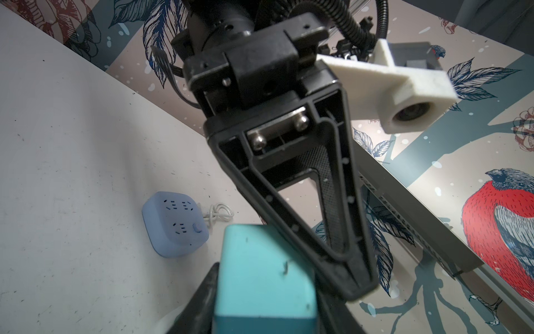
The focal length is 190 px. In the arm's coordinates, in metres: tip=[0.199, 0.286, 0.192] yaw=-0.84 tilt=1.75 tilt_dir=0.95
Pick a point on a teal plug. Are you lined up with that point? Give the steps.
Teal plug: at (260, 260)
Spot straight below the gripper: (264, 271)
Gap right in the image ≈ -0.012 m
Gap up in the image ≈ -0.013 m (as if seen from straight overhead; perspective puts the point's pixel above the landing spot)
Image right, in the arm's axes = (cos(yaw), sin(yaw)) = (cos(-0.84), sin(-0.84)) = (0.667, -0.745)
Image up, in the arm's axes = (-sin(yaw), cos(yaw)) = (0.745, 0.667)
Move = gap right * image right + gap up * image up = -0.012 * (0.667, -0.745) + (-0.013) * (0.745, 0.667) = (-0.018, 0.000) m
Target = tip + move = (0.199, 0.286) + (-0.018, 0.000) = (0.181, 0.286) m
Distance to move = sqrt((-0.018)^2 + 0.000^2) = 0.018 m
Lined up (within 0.02 m)? 0.018 < 0.02, so yes
